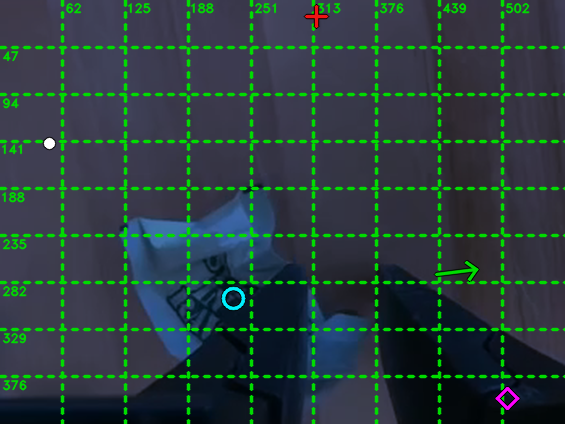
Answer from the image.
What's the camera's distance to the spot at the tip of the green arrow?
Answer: The depth of the spot at the tip of the green arrow is 10.6 cm.
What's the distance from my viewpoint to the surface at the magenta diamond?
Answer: Looking through the camera, the surface at the magenta diamond is about 5.9 cm away.
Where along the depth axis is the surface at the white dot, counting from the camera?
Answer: The surface at the white dot sits 11.4 cm from the camera.
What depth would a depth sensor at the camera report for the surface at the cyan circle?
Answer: The surface at the cyan circle is at a depth of 10.7 cm.
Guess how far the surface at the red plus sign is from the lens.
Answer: Judging by eye, the surface at the red plus sign is 10.1 cm from the camera.
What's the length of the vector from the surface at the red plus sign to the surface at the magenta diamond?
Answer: In the real scene, the surface at the red plus sign and the surface at the magenta diamond are separated by 7.5 cm, point to point.
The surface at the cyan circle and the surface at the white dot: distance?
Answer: The surface at the cyan circle and the surface at the white dot sit about 5.1 cm from each other.
